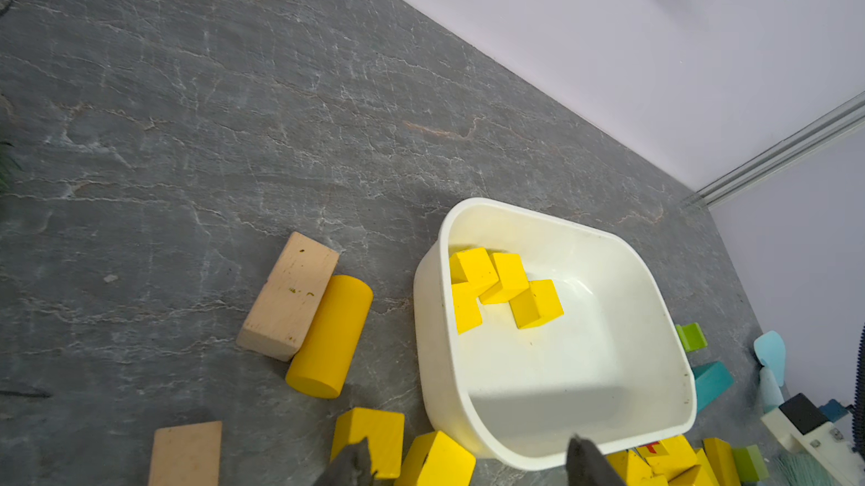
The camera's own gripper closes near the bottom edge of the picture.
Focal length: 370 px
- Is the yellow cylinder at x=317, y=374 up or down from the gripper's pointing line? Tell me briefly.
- The gripper should go down.
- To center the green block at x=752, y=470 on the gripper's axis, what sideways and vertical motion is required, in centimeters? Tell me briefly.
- It's 30.3 centimeters to the right and 27.5 centimeters down.
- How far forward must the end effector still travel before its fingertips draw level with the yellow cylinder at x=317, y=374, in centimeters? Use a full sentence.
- Ignoring sideways offset, the yellow cylinder at x=317, y=374 is ahead of the fingertips along the gripper's pointing direction by 8.3 centimeters.
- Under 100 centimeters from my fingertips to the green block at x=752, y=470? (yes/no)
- yes
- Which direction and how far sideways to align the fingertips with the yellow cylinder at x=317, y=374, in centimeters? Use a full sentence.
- For the fingers to line up with the yellow cylinder at x=317, y=374, the hand should shift 7.4 centimeters to the left.
